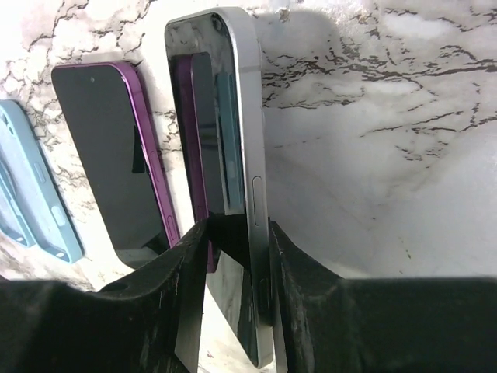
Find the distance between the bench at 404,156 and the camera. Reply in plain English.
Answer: The distance from the camera to the bench at 404,156 is 106 mm.
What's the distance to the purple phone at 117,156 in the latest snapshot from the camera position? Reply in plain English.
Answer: The camera is separated from the purple phone at 117,156 in the latest snapshot by 176 mm.
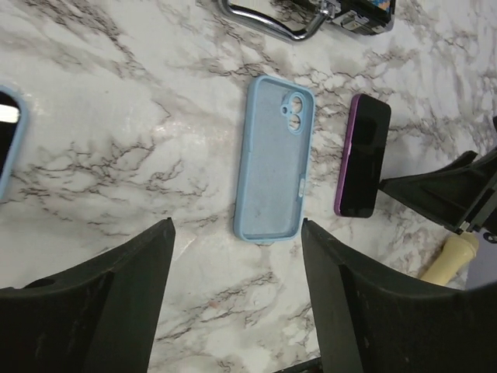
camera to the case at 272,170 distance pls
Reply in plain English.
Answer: In camera coordinates, the case at 272,170 has a depth of 292 mm.
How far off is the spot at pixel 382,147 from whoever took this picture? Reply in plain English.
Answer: The range from the camera to the spot at pixel 382,147 is 384 mm.
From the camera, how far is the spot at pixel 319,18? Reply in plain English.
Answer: From the lens, the spot at pixel 319,18 is about 270 mm away.
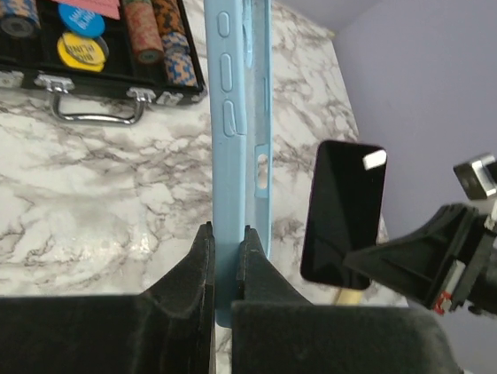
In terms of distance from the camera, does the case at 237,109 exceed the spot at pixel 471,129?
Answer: No.
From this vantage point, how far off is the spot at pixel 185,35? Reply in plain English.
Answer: Relative to the camera, the spot at pixel 185,35 sits at a depth of 490 mm.
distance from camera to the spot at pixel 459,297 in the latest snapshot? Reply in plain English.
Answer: The distance between the lens and the spot at pixel 459,297 in the latest snapshot is 289 mm.
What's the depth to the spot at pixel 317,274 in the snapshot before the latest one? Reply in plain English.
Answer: The distance from the camera to the spot at pixel 317,274 in the snapshot before the latest one comes out to 116 mm.
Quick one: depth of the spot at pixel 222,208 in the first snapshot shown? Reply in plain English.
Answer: Seen from the camera, the spot at pixel 222,208 in the first snapshot shown lies at a depth of 127 mm.
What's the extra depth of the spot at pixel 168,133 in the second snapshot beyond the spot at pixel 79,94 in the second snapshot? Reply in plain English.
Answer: From the viewpoint, the spot at pixel 168,133 in the second snapshot is farther than the spot at pixel 79,94 in the second snapshot by approximately 38 mm.
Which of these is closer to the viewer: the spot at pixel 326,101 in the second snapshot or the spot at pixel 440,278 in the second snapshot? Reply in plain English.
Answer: Checking the spot at pixel 326,101 in the second snapshot against the spot at pixel 440,278 in the second snapshot, the one with less depth is the spot at pixel 326,101 in the second snapshot.
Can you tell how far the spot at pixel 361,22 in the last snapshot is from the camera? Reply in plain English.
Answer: The range from the camera to the spot at pixel 361,22 in the last snapshot is 892 mm.
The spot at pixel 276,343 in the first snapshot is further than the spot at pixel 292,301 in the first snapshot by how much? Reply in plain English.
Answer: Depth-wise, the spot at pixel 276,343 in the first snapshot exceeds the spot at pixel 292,301 in the first snapshot by 48 mm.
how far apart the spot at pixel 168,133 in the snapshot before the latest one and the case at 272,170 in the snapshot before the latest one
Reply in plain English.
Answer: The vector from the spot at pixel 168,133 in the snapshot before the latest one to the case at 272,170 in the snapshot before the latest one has a length of 105 mm.
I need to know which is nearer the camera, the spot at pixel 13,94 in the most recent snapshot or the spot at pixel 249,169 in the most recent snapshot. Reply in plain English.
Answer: The spot at pixel 13,94 in the most recent snapshot and the spot at pixel 249,169 in the most recent snapshot differ in depth, and the closer of them is the spot at pixel 249,169 in the most recent snapshot.
